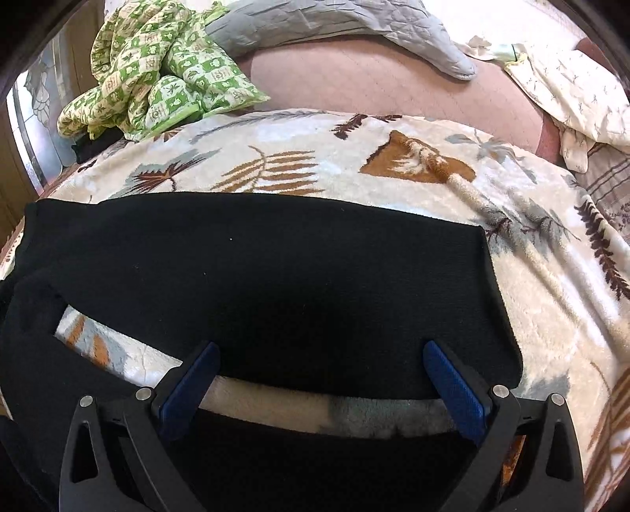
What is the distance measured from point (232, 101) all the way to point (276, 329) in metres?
0.417

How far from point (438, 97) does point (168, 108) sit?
494 millimetres

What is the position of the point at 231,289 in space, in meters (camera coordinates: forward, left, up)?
(0.121, 0.046, -0.009)

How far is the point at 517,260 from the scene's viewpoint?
0.451 ft

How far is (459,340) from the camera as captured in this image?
104 millimetres

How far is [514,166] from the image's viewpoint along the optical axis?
0.225 m

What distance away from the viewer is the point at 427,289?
0.120m

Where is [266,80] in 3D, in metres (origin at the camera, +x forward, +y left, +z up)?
(0.376, 0.112, 0.393)

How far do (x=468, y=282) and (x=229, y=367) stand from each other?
0.441ft

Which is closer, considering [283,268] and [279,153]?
[283,268]

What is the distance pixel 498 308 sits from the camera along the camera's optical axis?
0.364 feet

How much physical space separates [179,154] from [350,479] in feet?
1.227

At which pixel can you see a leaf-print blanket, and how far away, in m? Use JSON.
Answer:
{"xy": [393, 157], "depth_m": 0.226}

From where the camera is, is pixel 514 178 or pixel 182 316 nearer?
pixel 182 316

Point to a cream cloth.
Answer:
(570, 91)

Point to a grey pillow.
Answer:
[354, 19]

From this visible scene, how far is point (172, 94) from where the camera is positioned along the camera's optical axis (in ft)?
0.980

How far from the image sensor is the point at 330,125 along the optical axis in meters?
0.290

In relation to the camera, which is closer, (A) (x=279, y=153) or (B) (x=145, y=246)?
(B) (x=145, y=246)

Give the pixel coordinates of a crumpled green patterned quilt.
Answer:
[157,66]

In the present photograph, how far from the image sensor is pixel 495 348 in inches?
3.87
